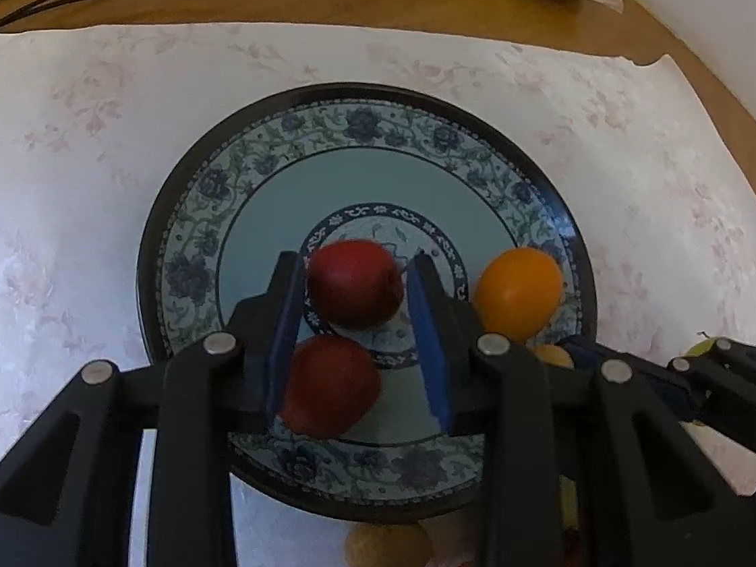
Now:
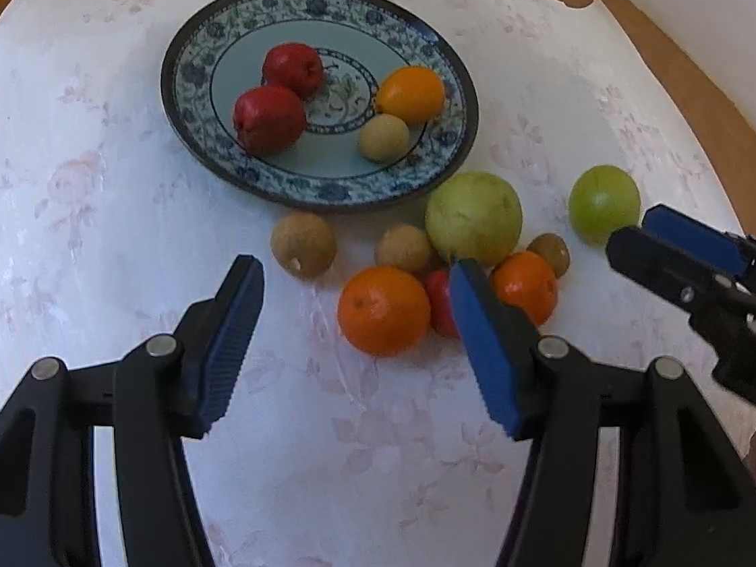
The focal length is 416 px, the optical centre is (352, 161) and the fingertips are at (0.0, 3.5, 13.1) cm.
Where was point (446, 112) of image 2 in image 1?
[557, 303]
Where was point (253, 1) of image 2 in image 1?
[268, 122]
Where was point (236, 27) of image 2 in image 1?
[245, 173]
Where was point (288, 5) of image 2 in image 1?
[320, 125]
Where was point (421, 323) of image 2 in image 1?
out of view
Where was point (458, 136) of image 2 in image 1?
[571, 338]
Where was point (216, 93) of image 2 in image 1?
[226, 306]
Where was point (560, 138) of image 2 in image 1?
[663, 284]
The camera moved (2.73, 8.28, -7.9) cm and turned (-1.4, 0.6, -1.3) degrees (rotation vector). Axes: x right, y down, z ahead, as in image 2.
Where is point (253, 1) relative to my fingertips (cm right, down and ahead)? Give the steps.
Match in image 1: (268, 122)
Lens distortion: too large to triangulate
Depth ≈ 25.0 cm
Right of the camera ≈ -6.4 cm
Down from the camera ≈ -10.4 cm
From the fingertips = (right, down, depth) - fingertips = (-6.4, -10.4, 25.0) - (0.0, 3.5, 13.1) = (-6.4, -13.9, 11.9) cm
Between the fingers? no
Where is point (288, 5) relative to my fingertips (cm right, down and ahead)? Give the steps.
Match in image 1: (320, 125)
Lens distortion: too large to triangulate
Depth ≈ 26.1 cm
Right of the camera ≈ -4.3 cm
Down from the camera ≈ -10.4 cm
From the fingertips = (right, down, depth) - fingertips = (-4.3, -10.4, 26.1) - (0.0, 3.5, 13.1) = (-4.3, -13.9, 13.0) cm
Between the fingers? no
